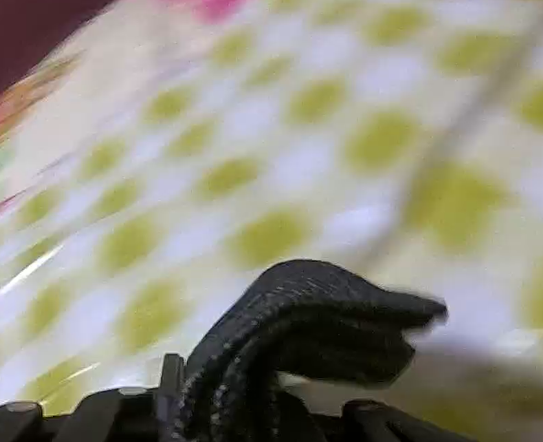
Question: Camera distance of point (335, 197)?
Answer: 0.362 m

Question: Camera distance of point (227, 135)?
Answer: 0.502 m

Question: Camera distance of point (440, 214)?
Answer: 0.307 m

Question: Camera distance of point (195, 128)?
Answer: 0.542 m

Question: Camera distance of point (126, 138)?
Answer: 0.605 m

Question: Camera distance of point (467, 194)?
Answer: 0.304 m

